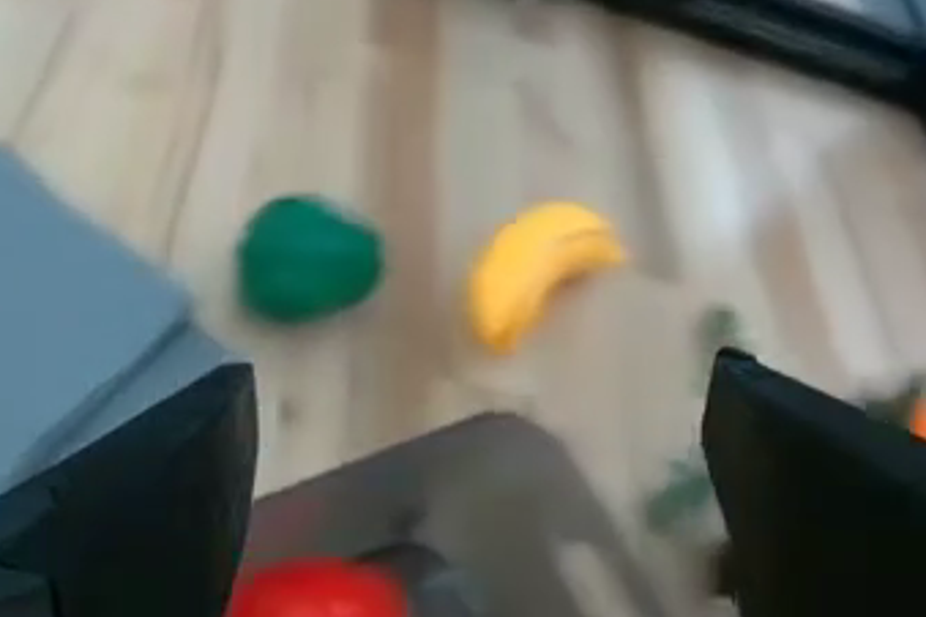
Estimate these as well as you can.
How far away does the green fruit at pixel (310, 249) sit from the point where this was shot? -> About 12.7 in.
Give me the range from the camera to the yellow banana at pixel (558, 244). -> About 15.2 in.
The yellow banana at pixel (558, 244) — left of the gripper or not? -> No.
Can you confirm the jaws are lined up with the green fruit at pixel (310, 249) to within 1 in? -> No.
